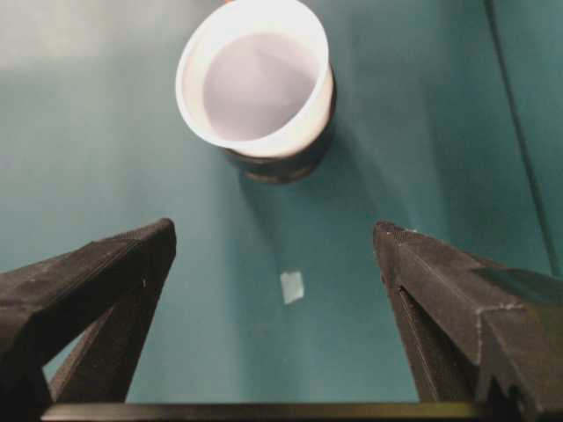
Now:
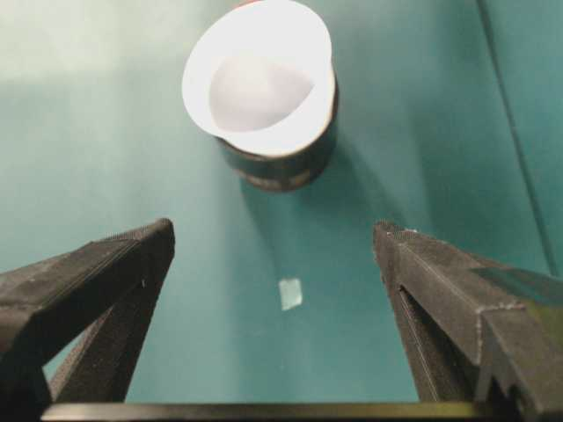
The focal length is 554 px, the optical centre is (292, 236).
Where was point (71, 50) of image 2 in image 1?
[58, 37]
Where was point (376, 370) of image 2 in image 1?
[378, 361]
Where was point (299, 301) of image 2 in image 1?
[301, 295]
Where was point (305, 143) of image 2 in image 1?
[304, 144]
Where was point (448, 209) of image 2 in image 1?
[448, 199]
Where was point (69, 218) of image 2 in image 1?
[67, 215]
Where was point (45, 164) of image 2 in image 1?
[39, 160]
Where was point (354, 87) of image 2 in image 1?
[352, 72]
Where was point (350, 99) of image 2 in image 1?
[348, 85]
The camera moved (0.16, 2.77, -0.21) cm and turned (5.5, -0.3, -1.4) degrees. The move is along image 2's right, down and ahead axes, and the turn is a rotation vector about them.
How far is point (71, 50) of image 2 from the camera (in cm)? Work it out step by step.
In image 1: (58, 37)
Lens distortion: small
Corrected for the turn = (58, 37) rotated by (-5.5, 0.3, 1.4) degrees = (72, 90)
Disparity in y = 90 - 50 = 40 px
Pixels from centre = 90 - 236 = -146 px
Depth = (focal length * move down - pixels from centre * move ahead) / disparity = (554 * 2.77 - (-146) * (-0.21)) / 40 = (1534.58 - 30.66) / 40 = 1503.92 / 40 = 37.6 cm
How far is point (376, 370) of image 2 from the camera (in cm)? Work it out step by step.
In image 1: (378, 361)
Lens distortion: small
Corrected for the turn = (378, 361) rotated by (-5.5, 0.3, 1.4) degrees = (380, 421)
Disparity in y = 421 - 370 = 51 px
Pixels from centre = 421 - 236 = 185 px
Depth = (focal length * move down - pixels from centre * move ahead) / disparity = (554 * 2.77 - 185 * (-0.21)) / 51 = (1534.58 - (-38.85)) / 51 = 1573.43 / 51 = 30.9 cm
